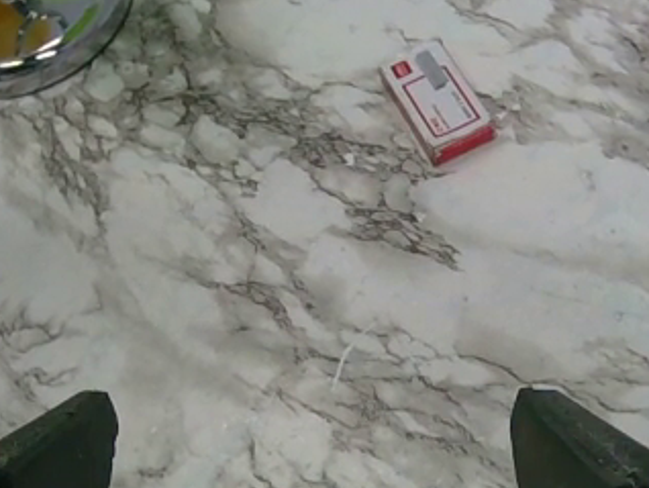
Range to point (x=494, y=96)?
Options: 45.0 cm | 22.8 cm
45.0 cm
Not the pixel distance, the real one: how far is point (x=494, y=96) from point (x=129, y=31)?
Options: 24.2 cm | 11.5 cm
24.2 cm
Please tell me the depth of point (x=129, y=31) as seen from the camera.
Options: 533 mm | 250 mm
533 mm
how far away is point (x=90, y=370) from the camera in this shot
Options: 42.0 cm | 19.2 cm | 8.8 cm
42.0 cm
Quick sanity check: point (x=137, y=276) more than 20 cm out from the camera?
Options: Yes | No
Yes
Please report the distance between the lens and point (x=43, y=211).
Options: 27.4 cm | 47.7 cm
47.7 cm
